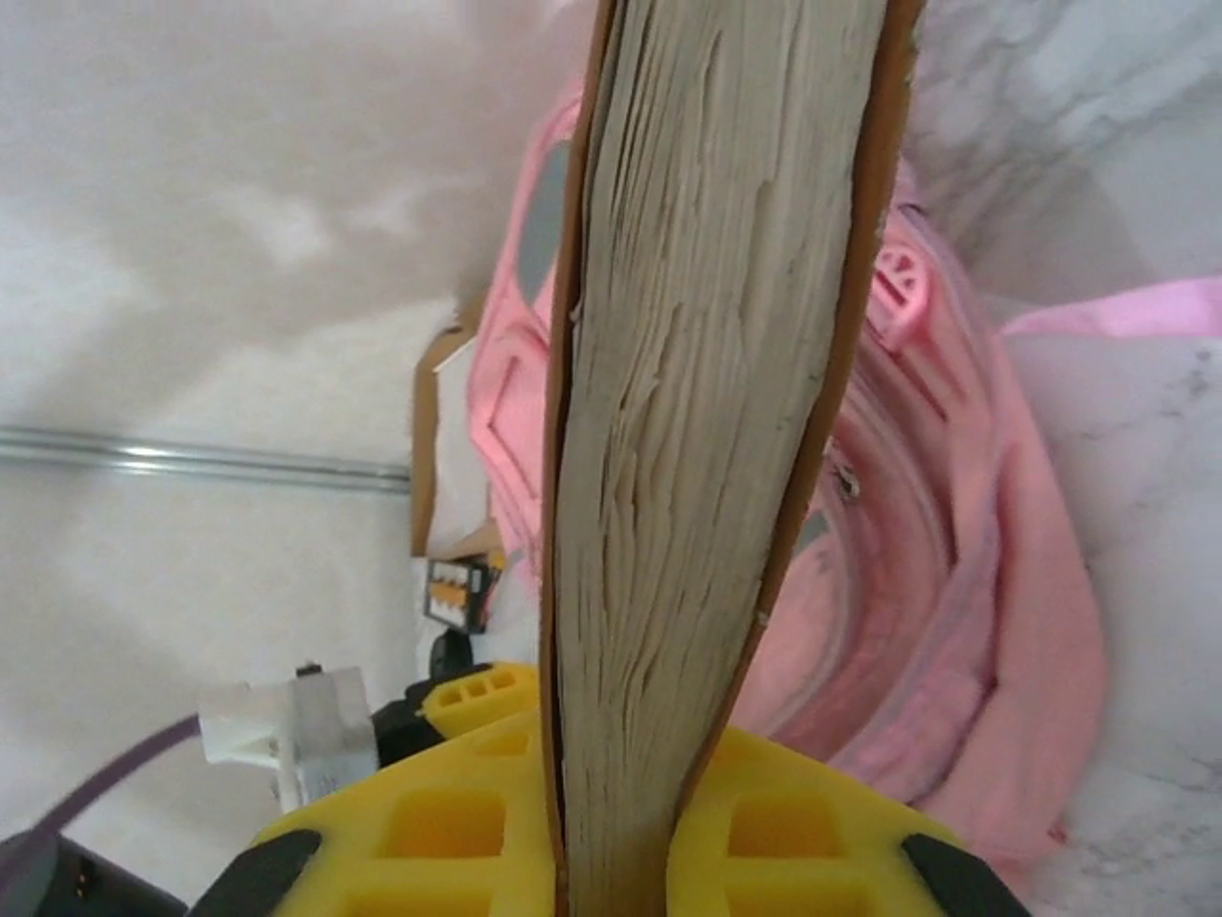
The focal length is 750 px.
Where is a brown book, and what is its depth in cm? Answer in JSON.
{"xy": [736, 148], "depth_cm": 5.7}
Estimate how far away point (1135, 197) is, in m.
0.262
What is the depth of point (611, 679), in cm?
6.7
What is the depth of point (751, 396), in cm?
6.2
